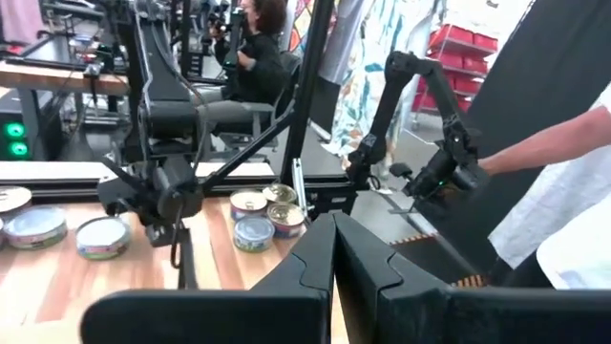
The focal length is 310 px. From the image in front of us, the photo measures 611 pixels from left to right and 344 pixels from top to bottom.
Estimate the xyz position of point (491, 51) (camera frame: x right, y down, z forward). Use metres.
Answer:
(2.511, -1.690, 4.185)

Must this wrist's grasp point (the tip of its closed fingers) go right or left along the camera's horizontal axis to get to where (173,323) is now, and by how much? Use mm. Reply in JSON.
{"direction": "left", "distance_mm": 26}

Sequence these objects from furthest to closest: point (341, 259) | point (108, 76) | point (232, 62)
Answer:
1. point (232, 62)
2. point (108, 76)
3. point (341, 259)

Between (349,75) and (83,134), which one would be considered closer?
(83,134)

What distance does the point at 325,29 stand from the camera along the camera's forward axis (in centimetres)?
67.2

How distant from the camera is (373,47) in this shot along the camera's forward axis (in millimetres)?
2947

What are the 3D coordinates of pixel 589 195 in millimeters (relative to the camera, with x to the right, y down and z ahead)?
(1253, 91, 1359)

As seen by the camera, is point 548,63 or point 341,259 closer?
point 341,259

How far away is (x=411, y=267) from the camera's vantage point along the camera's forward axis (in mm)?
67

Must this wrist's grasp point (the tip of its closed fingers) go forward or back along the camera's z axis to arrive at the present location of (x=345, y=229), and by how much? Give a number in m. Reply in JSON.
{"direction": "back", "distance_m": 0.020}

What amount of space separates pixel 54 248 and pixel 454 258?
2115mm

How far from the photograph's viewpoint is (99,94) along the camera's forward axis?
1.478 meters

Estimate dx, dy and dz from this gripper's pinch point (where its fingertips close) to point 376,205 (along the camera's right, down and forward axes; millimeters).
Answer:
(554, 233, 2414)

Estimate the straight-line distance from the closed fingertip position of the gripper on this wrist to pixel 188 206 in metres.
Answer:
0.356

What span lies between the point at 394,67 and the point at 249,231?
0.566 m

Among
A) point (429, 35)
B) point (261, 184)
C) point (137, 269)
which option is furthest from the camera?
point (429, 35)

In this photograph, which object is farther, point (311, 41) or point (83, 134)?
point (83, 134)

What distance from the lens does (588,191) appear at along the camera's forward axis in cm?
135.7

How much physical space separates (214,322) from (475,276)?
88.50 inches

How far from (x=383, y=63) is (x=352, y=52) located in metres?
0.573

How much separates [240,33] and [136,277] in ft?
5.285

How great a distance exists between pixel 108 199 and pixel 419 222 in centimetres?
230.8

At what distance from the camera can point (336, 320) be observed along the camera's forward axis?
1.724ft

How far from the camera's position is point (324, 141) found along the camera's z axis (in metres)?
3.627

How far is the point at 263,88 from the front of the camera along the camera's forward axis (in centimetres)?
192.5

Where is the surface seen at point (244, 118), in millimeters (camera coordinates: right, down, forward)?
(-376, -342, 1860)

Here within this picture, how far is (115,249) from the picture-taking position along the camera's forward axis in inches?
21.71
